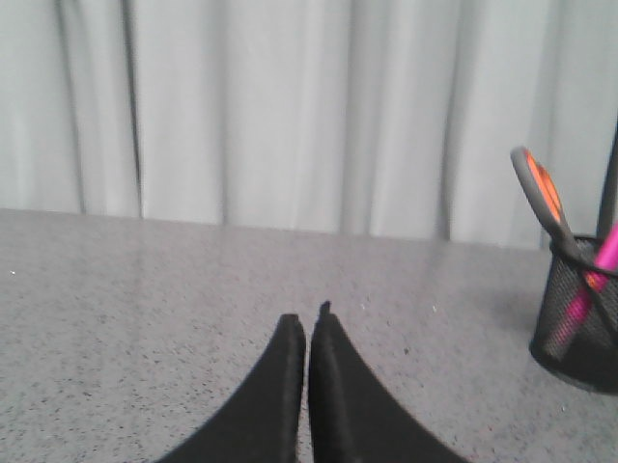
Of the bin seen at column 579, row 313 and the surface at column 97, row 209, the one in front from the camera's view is the bin seen at column 579, row 313.
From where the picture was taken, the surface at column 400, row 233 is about 65.7 centimeters away.
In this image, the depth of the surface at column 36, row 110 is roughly 56.6 centimeters.
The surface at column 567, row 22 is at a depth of 61.8 centimeters.
